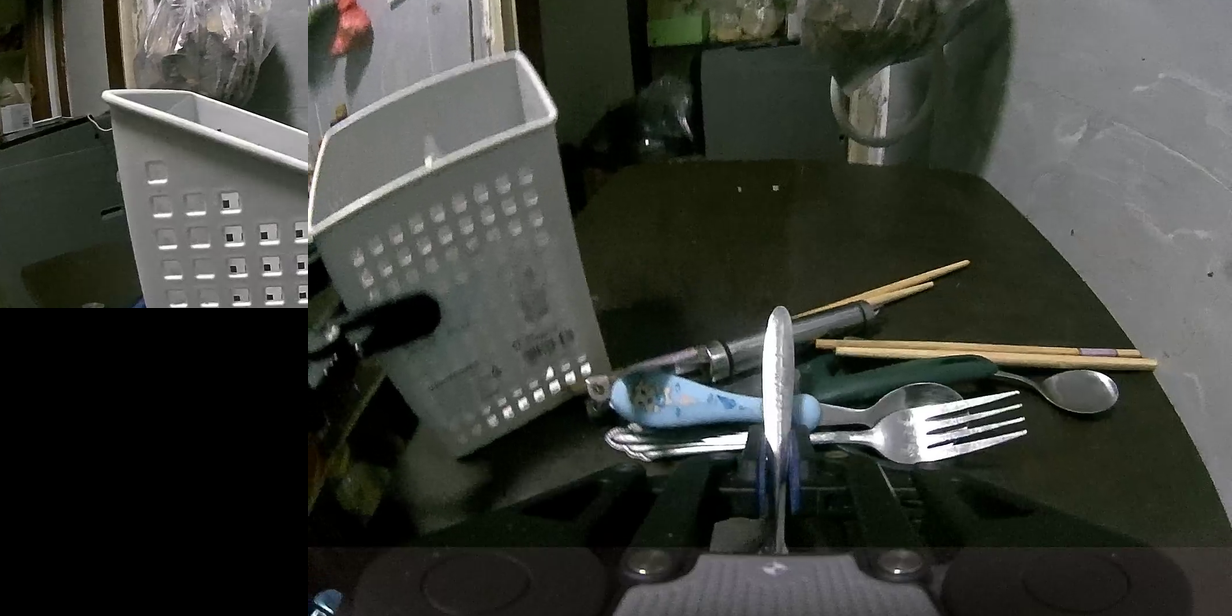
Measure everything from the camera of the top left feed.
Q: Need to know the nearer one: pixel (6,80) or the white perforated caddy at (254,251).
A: The white perforated caddy at (254,251)
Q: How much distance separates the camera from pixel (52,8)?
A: Approximately 186.0 cm
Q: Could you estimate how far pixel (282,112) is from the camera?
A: Approximately 70.4 cm
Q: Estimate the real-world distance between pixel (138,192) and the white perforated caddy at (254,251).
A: Approximately 3.6 cm
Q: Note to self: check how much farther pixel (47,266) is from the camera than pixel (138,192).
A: Approximately 38.1 cm
